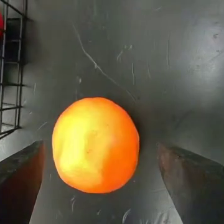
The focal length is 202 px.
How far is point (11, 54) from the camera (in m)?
0.235
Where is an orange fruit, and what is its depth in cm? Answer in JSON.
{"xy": [96, 144], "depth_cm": 12.6}
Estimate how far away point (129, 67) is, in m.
0.184
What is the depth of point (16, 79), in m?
0.235
